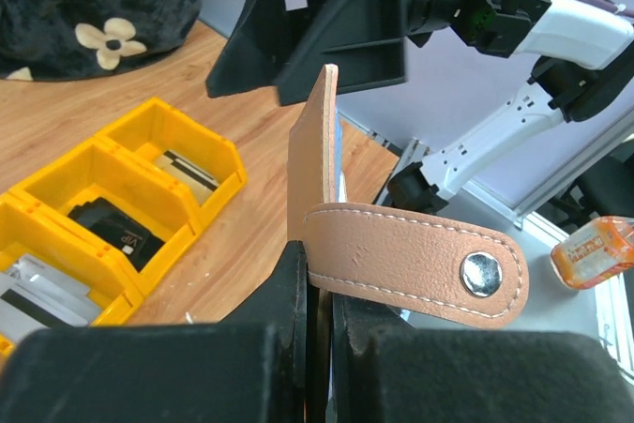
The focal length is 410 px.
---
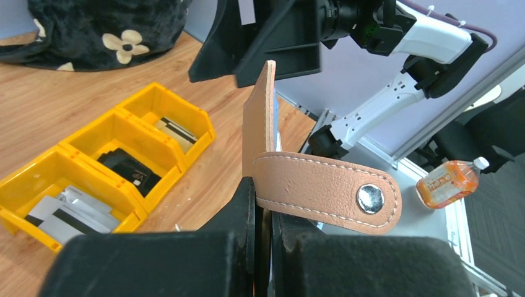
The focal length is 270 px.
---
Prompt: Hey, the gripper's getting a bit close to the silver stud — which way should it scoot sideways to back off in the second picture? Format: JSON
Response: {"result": "left"}

